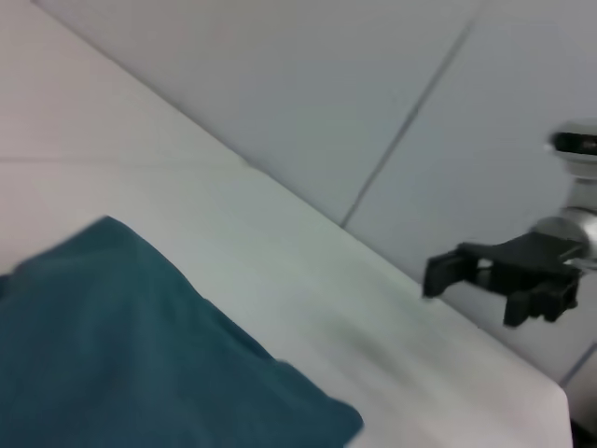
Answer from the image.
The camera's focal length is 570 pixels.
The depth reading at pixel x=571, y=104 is 77 centimeters.
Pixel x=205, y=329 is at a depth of 44 centimeters.
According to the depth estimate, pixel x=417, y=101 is 84 centimeters from the camera.
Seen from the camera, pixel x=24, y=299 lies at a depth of 36 centimeters.
